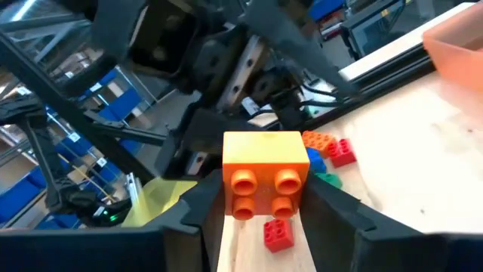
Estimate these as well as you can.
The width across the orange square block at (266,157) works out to 3 cm.
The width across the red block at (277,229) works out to 3 cm.
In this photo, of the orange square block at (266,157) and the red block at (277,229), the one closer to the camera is the orange square block.
